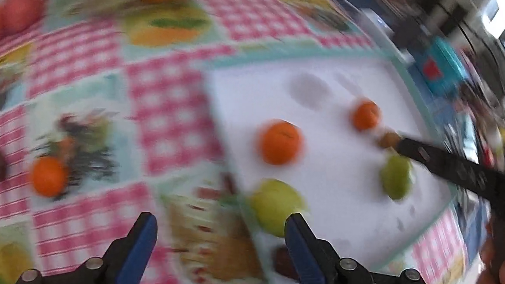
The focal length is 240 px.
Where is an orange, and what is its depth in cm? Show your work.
Pixel: (280, 143)
Edges: (260, 152), (300, 132)
Apparent span = √((300 − 260)² + (152 − 132)²) = 45 px
True span ≈ 3.8 cm
Distance = focal length × true span / apparent span = 240 × 3.8 / 45 = 20.3 cm
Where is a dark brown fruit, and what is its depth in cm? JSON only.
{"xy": [282, 262], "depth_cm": 16.5}
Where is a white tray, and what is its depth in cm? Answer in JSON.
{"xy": [368, 227], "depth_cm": 20.2}
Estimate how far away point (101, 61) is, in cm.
23.1
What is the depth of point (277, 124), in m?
0.193
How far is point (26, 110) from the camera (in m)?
0.201
